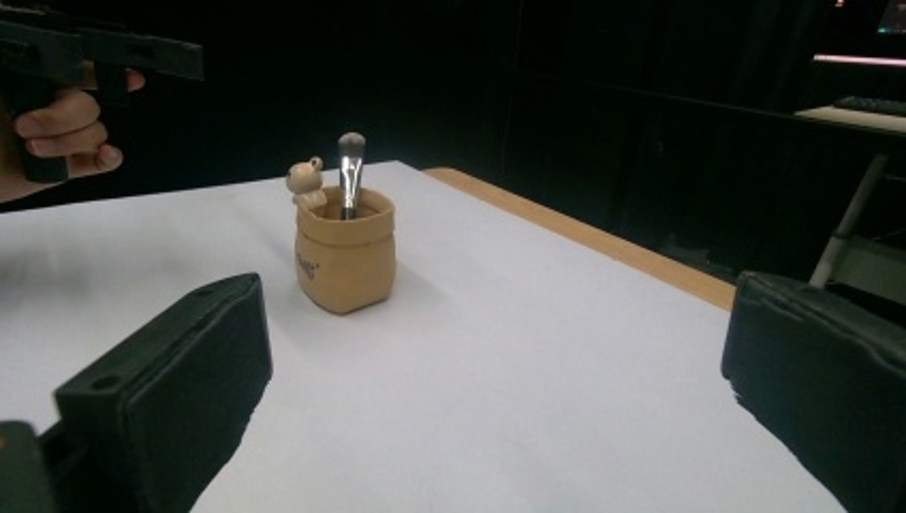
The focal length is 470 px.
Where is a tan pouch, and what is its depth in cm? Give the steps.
Pixel: (345, 249)
Edge pixels: (295, 250), (394, 250)
Size in pixels = 394 - 295 = 99 px
Physical size ≈ 7.3 cm
Depth = focal length * physical size / size in pixels = 470 * 7.3 / 99 = 34.7 cm
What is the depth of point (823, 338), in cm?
6.8
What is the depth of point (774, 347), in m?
0.075
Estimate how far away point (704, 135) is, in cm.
181.7
